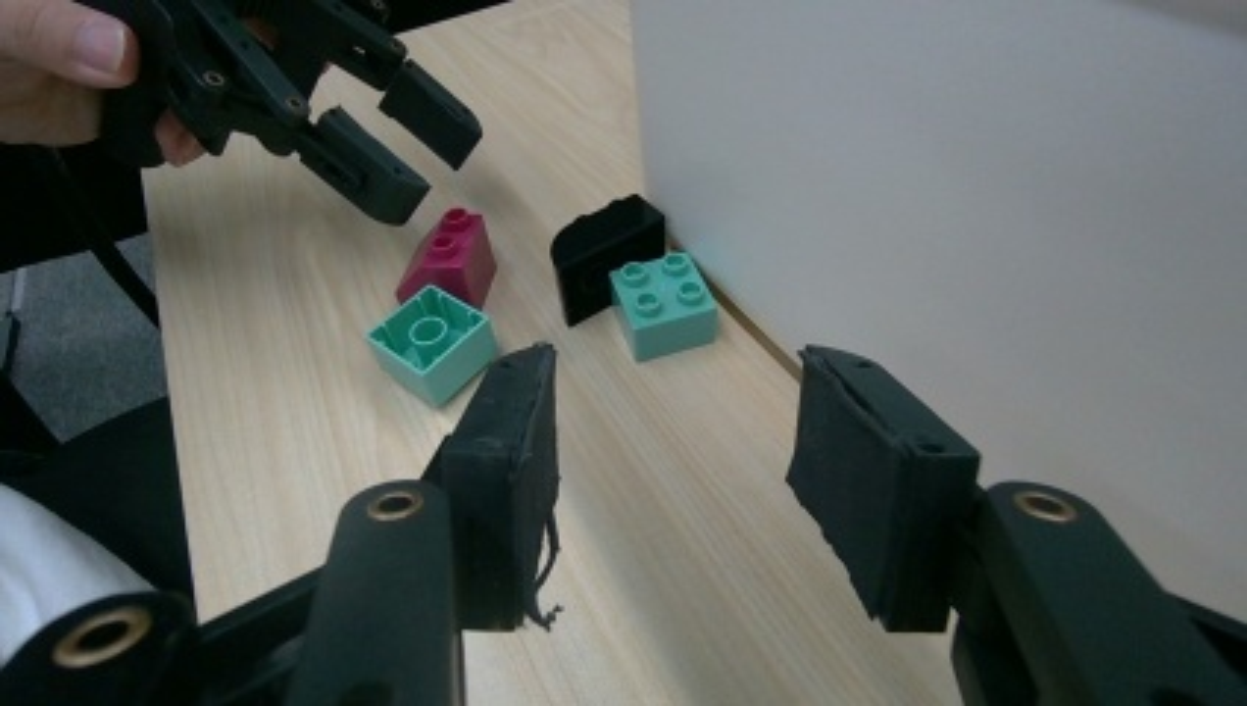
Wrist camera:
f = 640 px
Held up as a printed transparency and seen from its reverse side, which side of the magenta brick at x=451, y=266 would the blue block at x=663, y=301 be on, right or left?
left
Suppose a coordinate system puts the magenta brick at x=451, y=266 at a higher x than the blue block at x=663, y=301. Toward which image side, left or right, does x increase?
left
